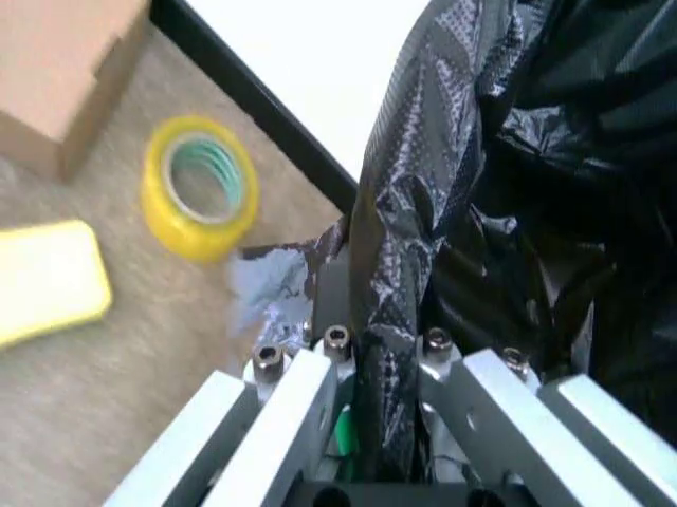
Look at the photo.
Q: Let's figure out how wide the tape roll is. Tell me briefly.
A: The span of the tape roll from edge to edge is 116mm.
